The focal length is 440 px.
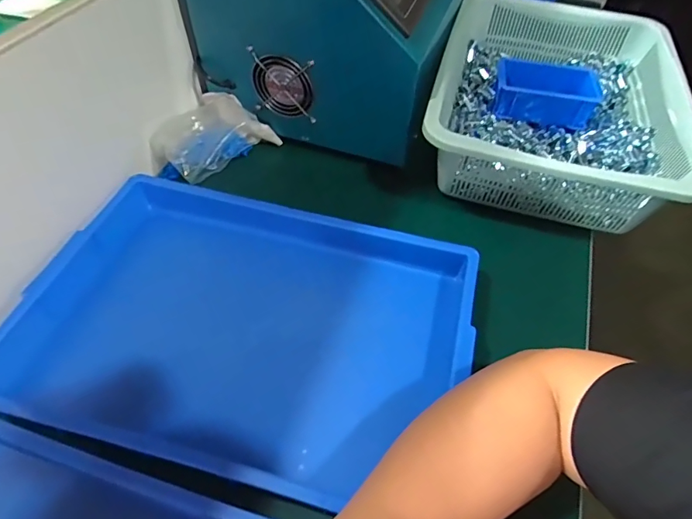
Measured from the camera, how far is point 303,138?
65.3 centimetres

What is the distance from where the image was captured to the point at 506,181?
21.03 inches

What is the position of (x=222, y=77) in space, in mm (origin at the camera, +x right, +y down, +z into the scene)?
(-167, -248, 611)

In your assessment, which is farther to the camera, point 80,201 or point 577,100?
point 577,100

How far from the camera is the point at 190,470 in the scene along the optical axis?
1.134ft

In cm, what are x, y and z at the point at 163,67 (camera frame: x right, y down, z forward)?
(-23.3, -24.5, 57.9)

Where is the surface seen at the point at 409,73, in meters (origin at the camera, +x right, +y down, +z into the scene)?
(0.074, -0.216, 0.514)

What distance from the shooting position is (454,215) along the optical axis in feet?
1.911

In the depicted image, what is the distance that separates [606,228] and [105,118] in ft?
2.072

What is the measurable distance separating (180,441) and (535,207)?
477 millimetres

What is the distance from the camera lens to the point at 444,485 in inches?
11.32

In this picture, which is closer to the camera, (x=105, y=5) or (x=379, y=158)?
(x=105, y=5)

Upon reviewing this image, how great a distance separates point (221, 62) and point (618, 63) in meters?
0.625

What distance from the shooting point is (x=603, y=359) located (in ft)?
1.050

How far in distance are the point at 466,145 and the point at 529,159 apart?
0.069 m

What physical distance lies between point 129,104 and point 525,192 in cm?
50.0

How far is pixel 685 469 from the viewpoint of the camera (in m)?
0.236

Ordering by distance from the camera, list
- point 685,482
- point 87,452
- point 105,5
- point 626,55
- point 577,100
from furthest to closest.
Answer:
point 626,55 → point 577,100 → point 105,5 → point 87,452 → point 685,482

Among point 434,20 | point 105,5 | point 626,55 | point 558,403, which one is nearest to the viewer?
point 558,403

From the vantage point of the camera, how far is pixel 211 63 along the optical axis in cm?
60.0

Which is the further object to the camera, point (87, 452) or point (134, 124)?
point (134, 124)

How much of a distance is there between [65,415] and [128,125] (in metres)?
0.351

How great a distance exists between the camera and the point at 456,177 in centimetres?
55.9
